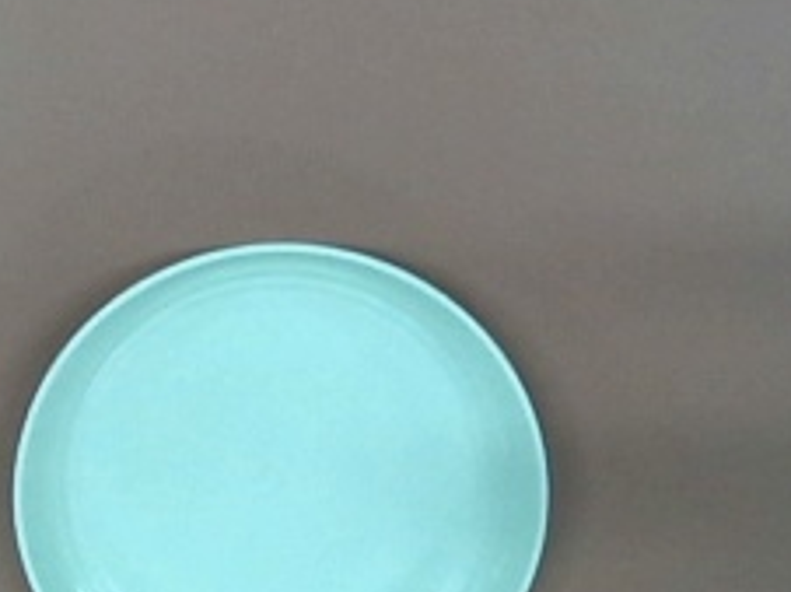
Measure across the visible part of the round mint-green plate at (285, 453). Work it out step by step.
Physical size ~ 19.8 cm
Edge pixels: (15, 495), (547, 495)
Size in the image = 547 - 15 = 532 px
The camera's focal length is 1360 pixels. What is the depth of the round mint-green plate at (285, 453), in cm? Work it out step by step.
Distance = focal length * physical size / size in the image = 1360 * 19.8 / 532 = 50.6 cm
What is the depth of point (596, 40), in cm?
49.1
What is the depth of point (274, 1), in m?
0.488
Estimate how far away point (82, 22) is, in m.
0.489
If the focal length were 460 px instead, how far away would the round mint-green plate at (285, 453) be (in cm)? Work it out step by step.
Distance = focal length * physical size / size in the image = 460 * 19.8 / 532 = 17.1 cm
